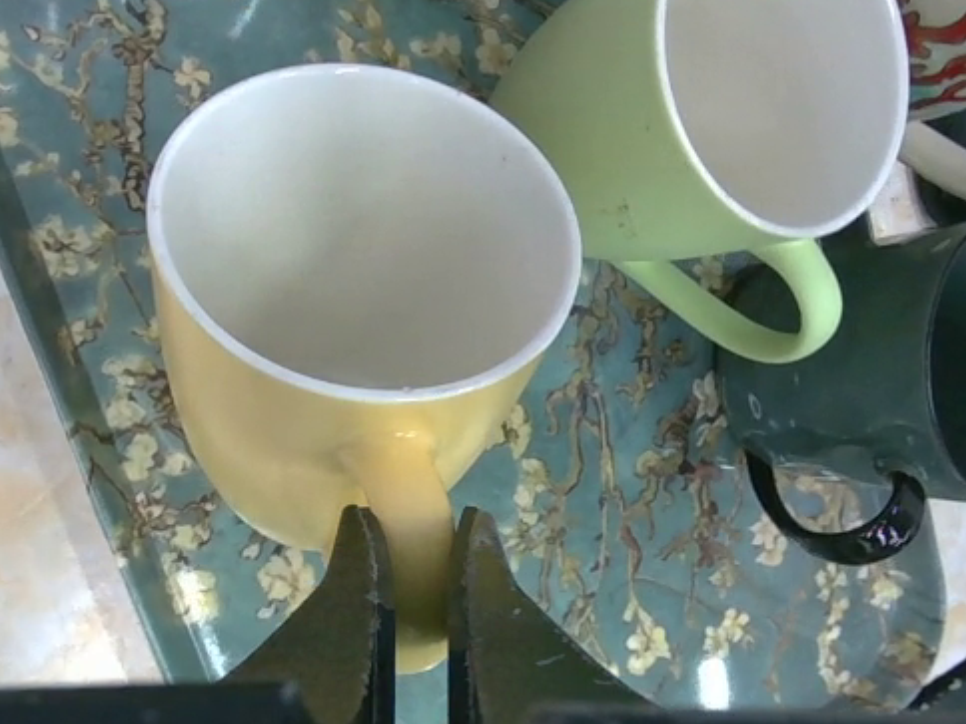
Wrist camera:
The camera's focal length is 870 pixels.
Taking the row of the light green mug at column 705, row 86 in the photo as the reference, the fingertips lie below it.
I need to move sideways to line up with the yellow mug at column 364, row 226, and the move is 1.5 cm to the left.
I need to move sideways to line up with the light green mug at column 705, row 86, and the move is 8.4 cm to the right.
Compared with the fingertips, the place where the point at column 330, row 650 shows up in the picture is lower.
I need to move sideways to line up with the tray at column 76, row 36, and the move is 9.4 cm to the left.
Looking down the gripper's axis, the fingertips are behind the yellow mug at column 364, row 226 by 8.0 cm.
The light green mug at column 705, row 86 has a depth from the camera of 26.2 cm.
